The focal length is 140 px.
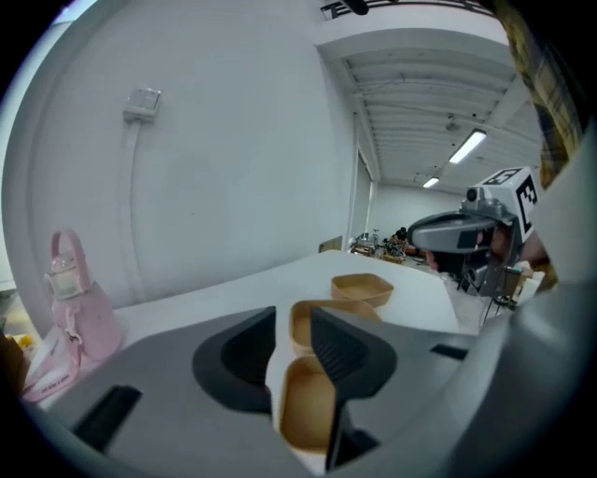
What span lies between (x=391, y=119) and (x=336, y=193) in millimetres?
1904

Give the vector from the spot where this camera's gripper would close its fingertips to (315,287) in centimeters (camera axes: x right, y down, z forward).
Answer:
(4.9, 10.3, 31.9)

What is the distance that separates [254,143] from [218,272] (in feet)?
1.643

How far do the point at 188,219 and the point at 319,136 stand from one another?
958mm

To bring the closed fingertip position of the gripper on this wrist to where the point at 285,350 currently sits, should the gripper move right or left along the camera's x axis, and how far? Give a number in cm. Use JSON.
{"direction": "left", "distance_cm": 2.9}

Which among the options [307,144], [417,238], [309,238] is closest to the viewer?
[417,238]

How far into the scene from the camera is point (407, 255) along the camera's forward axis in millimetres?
3858

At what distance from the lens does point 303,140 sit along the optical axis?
0.724 m

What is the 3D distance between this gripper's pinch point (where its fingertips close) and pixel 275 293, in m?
0.296

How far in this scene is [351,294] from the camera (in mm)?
378

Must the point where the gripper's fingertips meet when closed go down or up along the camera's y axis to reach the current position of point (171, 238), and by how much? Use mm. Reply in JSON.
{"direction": "up", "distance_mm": 51}

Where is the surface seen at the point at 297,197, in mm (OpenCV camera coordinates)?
(-3, -225, 766)

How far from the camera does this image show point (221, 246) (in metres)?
0.448

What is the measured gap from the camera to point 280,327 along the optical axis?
0.265 metres

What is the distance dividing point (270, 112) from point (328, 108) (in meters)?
0.774

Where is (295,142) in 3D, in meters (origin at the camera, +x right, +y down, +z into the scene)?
(-0.013, -0.512, 0.668)

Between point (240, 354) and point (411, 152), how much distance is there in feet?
13.093

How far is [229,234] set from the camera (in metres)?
0.469

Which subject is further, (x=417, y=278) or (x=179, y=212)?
(x=417, y=278)

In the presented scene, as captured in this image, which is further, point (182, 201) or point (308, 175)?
point (308, 175)

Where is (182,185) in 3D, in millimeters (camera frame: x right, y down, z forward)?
(-321, -146, 314)

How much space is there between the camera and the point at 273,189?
61.1cm

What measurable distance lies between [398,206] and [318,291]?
205.49 inches

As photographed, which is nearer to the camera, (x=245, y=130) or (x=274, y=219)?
(x=245, y=130)

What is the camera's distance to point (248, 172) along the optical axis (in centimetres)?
48.5

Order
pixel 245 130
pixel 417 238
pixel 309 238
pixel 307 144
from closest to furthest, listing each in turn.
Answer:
pixel 417 238
pixel 245 130
pixel 307 144
pixel 309 238

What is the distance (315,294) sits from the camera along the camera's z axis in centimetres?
38.8
